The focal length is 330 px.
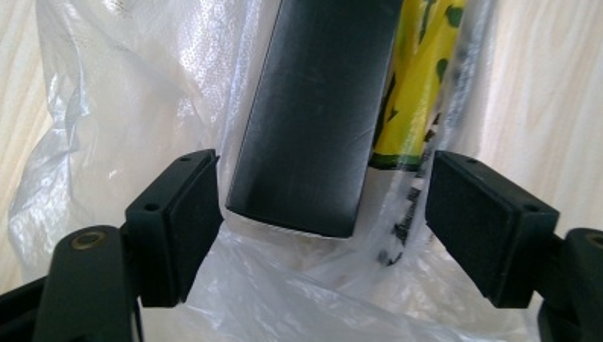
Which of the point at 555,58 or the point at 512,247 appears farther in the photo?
the point at 555,58

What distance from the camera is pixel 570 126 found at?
0.182 metres

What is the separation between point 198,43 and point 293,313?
0.516 ft

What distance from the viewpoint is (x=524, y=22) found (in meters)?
0.189

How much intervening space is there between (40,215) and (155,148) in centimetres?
7.2

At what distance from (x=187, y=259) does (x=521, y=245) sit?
0.076 meters

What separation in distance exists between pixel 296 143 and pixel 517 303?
3.35 inches

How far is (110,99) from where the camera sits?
0.184m

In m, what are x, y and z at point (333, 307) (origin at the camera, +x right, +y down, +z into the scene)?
(0.016, 0.071, 0.170)

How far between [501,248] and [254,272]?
125 mm

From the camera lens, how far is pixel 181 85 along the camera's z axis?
0.184 meters

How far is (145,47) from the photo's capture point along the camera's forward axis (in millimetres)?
187

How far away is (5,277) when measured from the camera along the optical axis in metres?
0.173

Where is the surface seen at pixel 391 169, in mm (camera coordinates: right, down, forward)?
(38, -1, 139)

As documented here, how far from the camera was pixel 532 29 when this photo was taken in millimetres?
188

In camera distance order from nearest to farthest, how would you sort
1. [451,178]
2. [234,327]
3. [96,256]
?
1. [96,256]
2. [451,178]
3. [234,327]

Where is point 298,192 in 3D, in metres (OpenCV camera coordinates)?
(-0.001, 0.008, 0.127)

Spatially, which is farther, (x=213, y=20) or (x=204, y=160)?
(x=213, y=20)

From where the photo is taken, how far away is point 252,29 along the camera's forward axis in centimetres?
18.6

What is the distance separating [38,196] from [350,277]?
0.174m

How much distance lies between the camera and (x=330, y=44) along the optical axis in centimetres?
13.4

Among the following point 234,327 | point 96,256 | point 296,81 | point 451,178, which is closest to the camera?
point 96,256

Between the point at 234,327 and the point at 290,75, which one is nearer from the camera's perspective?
the point at 290,75
